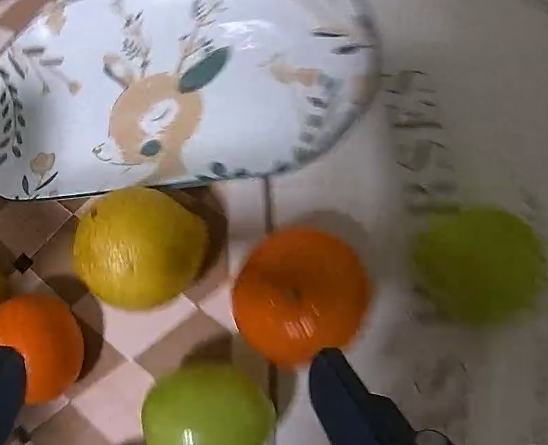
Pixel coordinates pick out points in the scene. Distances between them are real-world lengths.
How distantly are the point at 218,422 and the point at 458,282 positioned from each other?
0.119m

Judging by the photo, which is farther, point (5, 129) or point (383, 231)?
point (5, 129)

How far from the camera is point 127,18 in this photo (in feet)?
0.871

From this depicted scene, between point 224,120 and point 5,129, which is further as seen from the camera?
point 5,129

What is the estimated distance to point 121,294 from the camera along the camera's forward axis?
18.3 cm

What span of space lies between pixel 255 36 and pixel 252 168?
96mm

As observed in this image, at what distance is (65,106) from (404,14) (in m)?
0.236

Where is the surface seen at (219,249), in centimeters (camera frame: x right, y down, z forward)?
(-2.9, 1.4, 23.1)

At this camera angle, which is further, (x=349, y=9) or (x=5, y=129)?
(x=5, y=129)

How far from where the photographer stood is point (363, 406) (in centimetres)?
8.7

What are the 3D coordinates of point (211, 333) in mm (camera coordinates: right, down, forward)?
(-32, 59, 221)

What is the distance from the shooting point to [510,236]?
6.53 inches

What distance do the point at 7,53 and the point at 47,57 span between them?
3.4 centimetres

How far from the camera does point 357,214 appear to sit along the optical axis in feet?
0.731

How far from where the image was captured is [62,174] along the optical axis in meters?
0.244

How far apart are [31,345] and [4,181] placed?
0.386 ft

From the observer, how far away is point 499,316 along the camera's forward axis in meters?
0.167

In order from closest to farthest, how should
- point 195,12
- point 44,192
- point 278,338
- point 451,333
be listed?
point 278,338 < point 451,333 < point 44,192 < point 195,12

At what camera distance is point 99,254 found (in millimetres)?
179

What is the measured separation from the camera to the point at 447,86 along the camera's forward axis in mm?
230

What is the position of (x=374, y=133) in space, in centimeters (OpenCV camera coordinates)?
(5.7, -4.9, 23.1)

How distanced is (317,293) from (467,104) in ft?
0.479

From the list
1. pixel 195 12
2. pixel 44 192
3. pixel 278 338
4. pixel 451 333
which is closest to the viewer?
pixel 278 338
